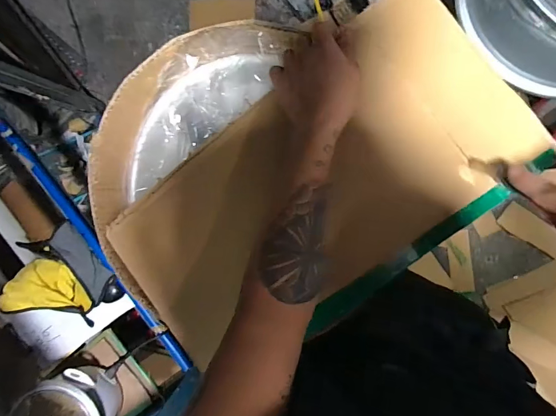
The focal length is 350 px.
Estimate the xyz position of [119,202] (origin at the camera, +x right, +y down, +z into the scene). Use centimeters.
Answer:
(-23.9, -0.8, 53.2)

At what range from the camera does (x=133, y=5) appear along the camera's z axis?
1597 millimetres

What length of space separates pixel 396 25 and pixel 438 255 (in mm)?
1221

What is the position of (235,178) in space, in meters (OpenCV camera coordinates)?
(-0.057, -0.038, 0.474)

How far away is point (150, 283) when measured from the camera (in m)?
0.478

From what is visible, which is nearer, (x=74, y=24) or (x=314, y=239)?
(x=314, y=239)

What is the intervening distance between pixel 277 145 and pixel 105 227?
27.6 centimetres

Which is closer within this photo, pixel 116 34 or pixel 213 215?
pixel 213 215

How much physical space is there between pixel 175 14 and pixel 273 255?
1658 mm

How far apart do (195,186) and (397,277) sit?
11.16 inches

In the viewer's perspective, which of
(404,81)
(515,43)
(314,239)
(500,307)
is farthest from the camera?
(500,307)

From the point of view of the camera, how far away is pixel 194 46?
1.567 feet

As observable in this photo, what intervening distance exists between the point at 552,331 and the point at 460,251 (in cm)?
42.7

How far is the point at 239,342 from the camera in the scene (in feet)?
1.136

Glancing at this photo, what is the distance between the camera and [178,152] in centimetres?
48.7

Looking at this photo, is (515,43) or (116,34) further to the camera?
(116,34)

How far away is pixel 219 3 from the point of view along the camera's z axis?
57.30 inches

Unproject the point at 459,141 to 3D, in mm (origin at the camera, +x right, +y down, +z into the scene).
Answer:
(209, -76, 410)

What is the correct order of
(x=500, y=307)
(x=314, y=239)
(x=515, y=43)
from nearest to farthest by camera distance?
(x=314, y=239), (x=515, y=43), (x=500, y=307)

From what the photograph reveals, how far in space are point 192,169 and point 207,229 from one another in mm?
82

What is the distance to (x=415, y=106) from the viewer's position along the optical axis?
0.422m

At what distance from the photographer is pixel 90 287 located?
0.864m

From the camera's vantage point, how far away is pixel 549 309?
132.8 cm
